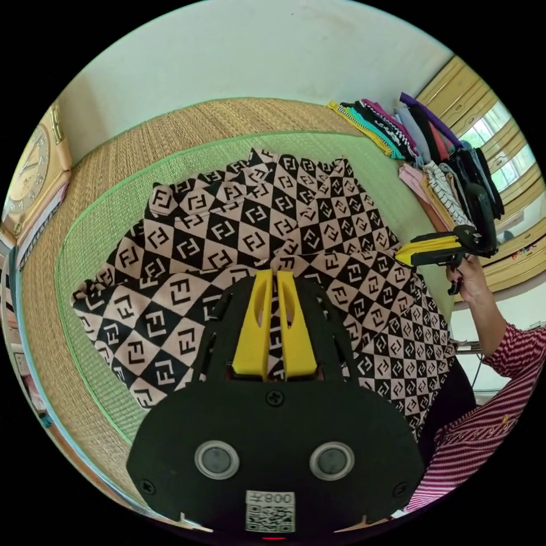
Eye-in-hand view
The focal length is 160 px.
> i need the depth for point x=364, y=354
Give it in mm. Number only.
224
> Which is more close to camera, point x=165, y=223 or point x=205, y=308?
point x=205, y=308
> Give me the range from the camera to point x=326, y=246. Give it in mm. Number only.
248
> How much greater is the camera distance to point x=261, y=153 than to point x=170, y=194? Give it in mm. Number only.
51
